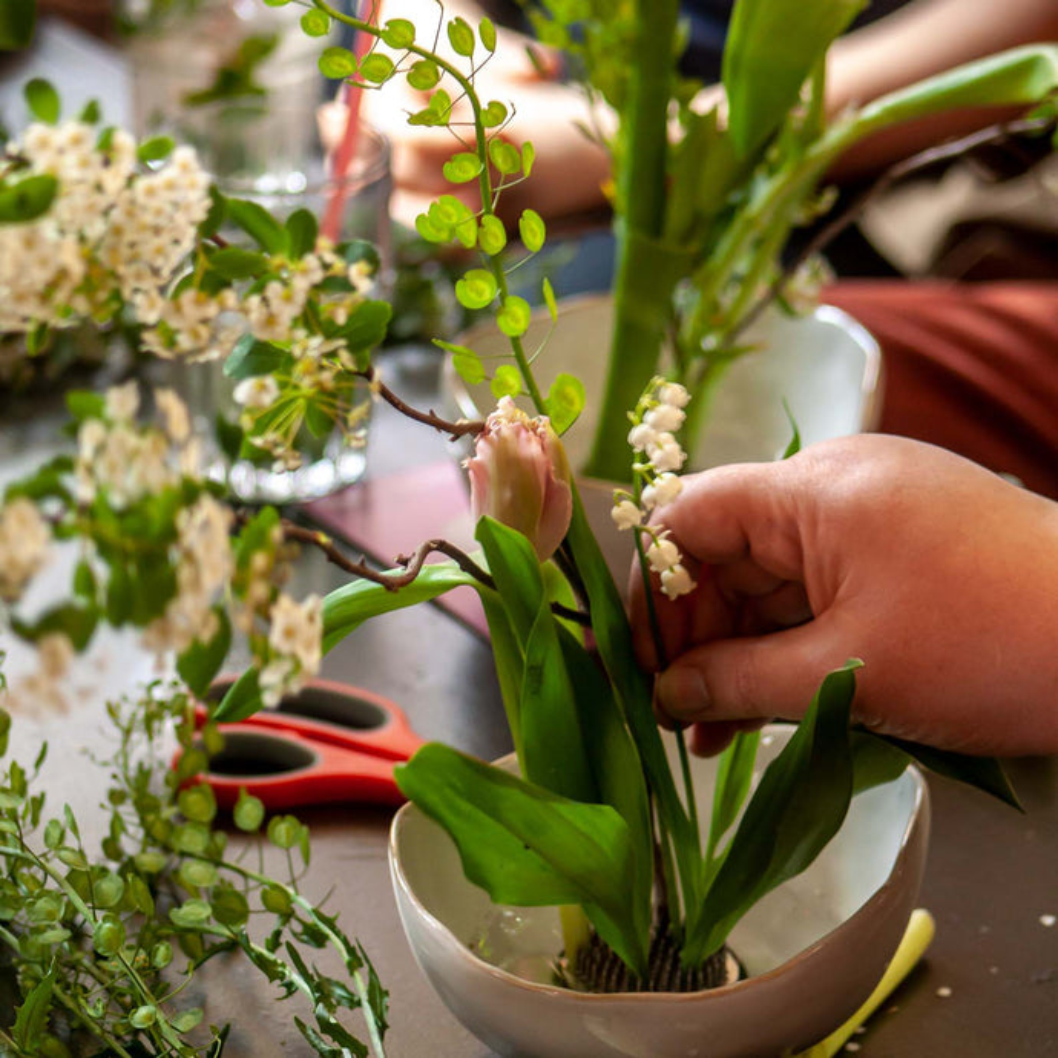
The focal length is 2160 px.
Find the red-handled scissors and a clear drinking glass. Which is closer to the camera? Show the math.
Red-handled scissors: at (313, 749), depth ≈ 68.8 cm
Clear drinking glass: at (284, 192), depth ≈ 79.5 cm
Comparison: 68.8 < 79.5
Closer: red-handled scissors
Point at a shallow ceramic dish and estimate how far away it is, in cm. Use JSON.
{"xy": [739, 399], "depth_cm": 86.5}
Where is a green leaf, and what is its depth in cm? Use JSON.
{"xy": [784, 814], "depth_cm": 56.5}
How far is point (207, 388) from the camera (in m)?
0.83
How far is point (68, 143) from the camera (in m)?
0.49
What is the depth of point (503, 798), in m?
0.54
